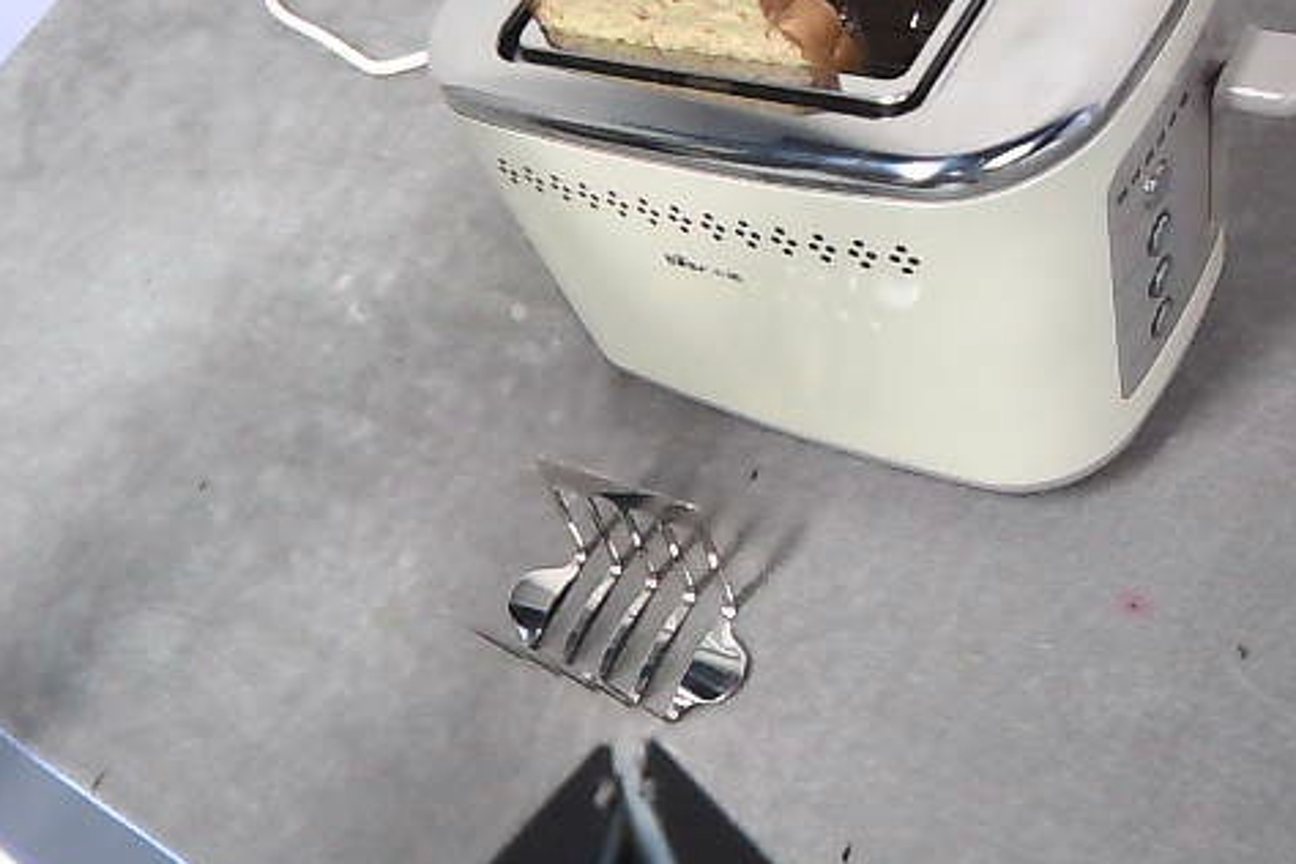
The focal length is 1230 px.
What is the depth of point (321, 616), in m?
0.572
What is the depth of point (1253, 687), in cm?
41.0
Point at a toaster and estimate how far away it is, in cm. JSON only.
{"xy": [881, 296], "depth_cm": 38.0}
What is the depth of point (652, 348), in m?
0.510
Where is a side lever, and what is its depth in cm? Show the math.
Pixel: (1278, 69)
Edge pixels: (1268, 117), (1284, 33)
Span in pixels = √((1284 - 1268)² + (117 - 33)²) = 86 px
Real span ≈ 2.6 cm
Distance from the camera = focal length × real span / span in pixels = 1230 × 2.6 / 86 = 37.2 cm
